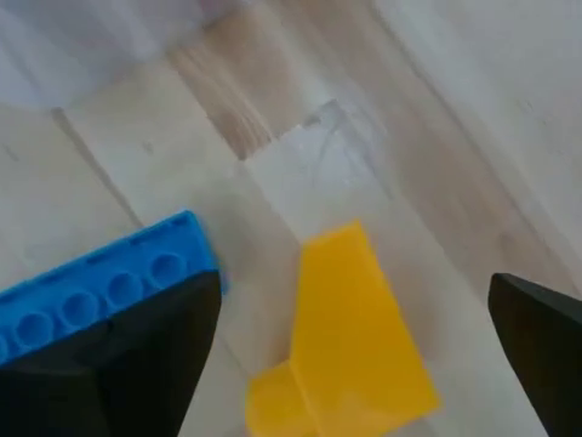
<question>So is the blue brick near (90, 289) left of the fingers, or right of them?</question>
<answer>left</answer>
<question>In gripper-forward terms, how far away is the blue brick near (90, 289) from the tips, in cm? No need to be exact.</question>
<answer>2</answer>
